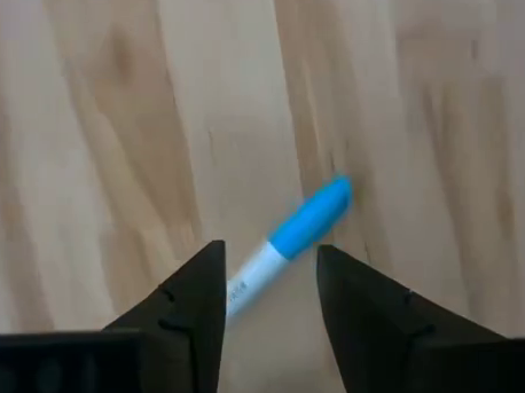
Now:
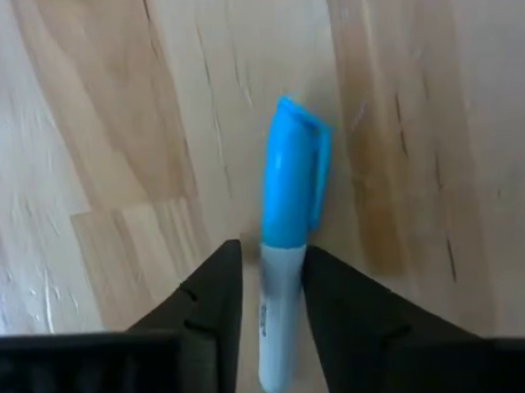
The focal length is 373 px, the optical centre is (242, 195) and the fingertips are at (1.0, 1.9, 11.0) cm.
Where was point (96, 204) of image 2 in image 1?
[120, 226]
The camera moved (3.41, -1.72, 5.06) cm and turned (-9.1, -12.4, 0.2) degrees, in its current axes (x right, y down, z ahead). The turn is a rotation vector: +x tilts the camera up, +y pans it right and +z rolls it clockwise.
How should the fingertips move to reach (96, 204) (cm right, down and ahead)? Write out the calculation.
Same point in image 1: (120, 226)
Lens distortion: small
Without the rotation = (120, 226) rotated by (9.1, 12.4, -0.2) degrees = (205, 167)
Parallax in x = 205 - 96 = 109 px
Pixels from centre = 205 - 242 = -37 px
Depth = (focal length * move right - pixels from centre * move ahead) / parallax = (373 * 3.41 - (-37) * 5.06) / 109 = (1271.93 - (-187.22)) / 109 = 1459.15 / 109 = 13.4 cm
Right of the camera = (x - centre x) * depth / focal length = (96 - 242) * 13.4 / 373 = -5.2 cm
Down from the camera = (y - centre y) * depth / focal length = (204 - 195) * 13.4 / 373 = 0.3 cm
From the fingertips = (right, down, depth) - fingertips = (-5.2, 0.3, 13.4) - (1.0, 1.9, 11.0) = (-6.2, -1.6, 2.4) cm
Between the fingers? no
